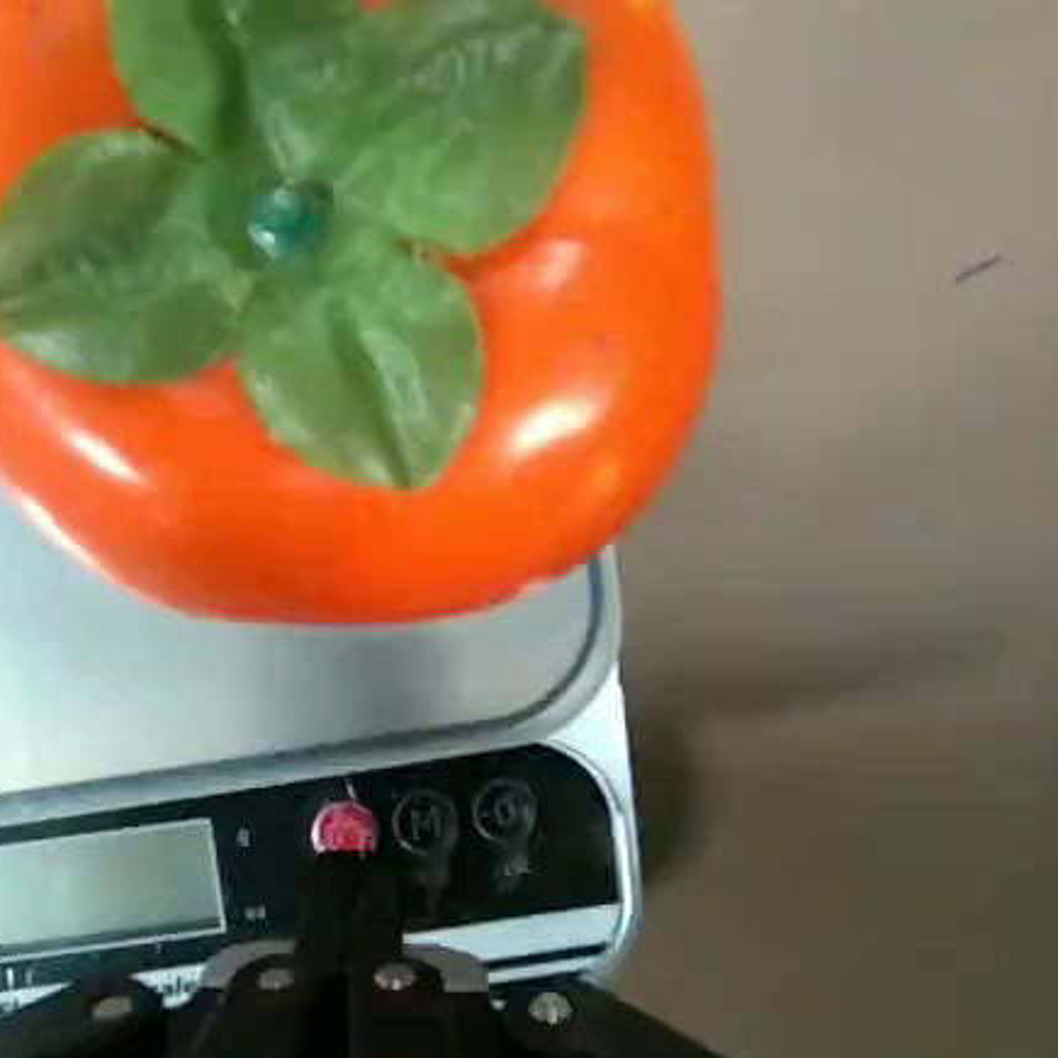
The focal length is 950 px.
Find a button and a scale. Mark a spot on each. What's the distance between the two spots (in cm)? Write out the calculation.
Button: at (344, 830), depth ≈ 17.0 cm
Scale: at (25, 587), depth ≈ 14.7 cm
Offset in the image plane ≈ 6.5 cm
Depth offset = 17.0 − 14.7 = 2.3 cm
Straight-line distance = √(offset in the image plane² + depth offset²) = √(6.5² + 2.3²) = 6.9 cm
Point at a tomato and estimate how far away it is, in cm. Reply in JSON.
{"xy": [327, 319], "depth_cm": 8.2}
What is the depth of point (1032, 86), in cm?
19.2
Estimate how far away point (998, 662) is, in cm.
19.9
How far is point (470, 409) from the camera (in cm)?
8.3
